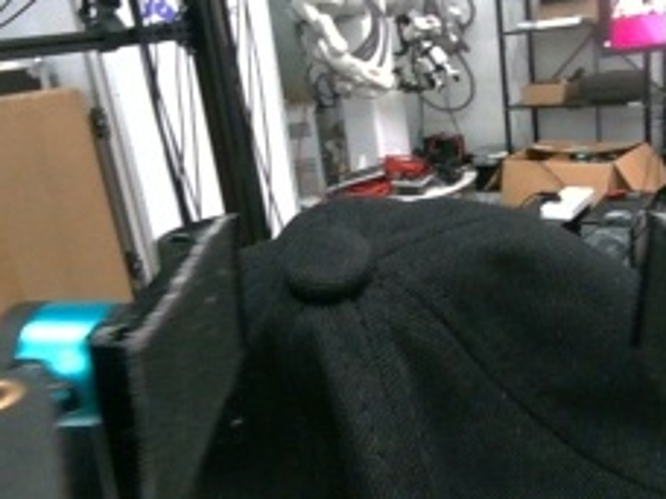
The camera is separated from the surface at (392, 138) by ten feet.
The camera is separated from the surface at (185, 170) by five feet.
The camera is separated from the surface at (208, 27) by five feet.
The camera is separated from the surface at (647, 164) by eight feet.
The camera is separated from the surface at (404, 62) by ten feet.
